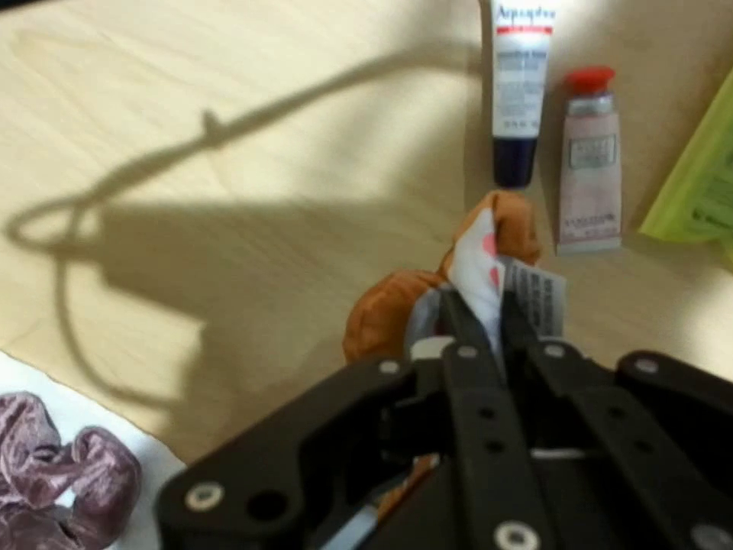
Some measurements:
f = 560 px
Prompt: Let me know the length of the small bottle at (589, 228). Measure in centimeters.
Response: It's about 7.7 centimeters long.

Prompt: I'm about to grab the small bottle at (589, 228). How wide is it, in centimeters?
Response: It measures about 2.3 centimeters.

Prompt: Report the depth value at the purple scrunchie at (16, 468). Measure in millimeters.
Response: It's about 289 millimeters away.

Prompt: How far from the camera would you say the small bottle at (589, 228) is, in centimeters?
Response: 24.5 centimeters.

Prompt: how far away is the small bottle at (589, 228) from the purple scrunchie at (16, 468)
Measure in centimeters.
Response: It's about 30.7 centimeters.

